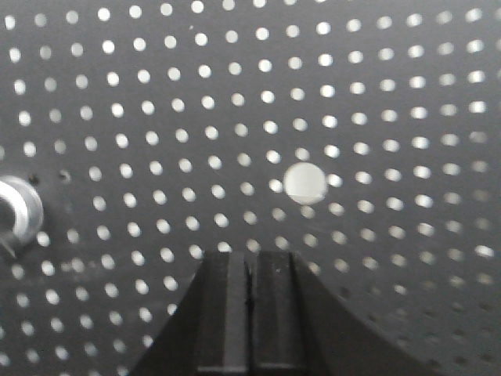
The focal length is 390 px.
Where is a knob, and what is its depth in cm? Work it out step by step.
Position in the image: (16, 215)
Opposite edges: (21, 179), (21, 247)
Span in the image = 247 - 179 = 68 px
Physical span: about 3.3 cm
Depth = focal length * physical span / span in the image = 390 * 3.3 / 68 = 18.9 cm
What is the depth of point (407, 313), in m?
0.20
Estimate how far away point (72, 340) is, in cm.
20.2
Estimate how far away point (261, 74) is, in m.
0.19
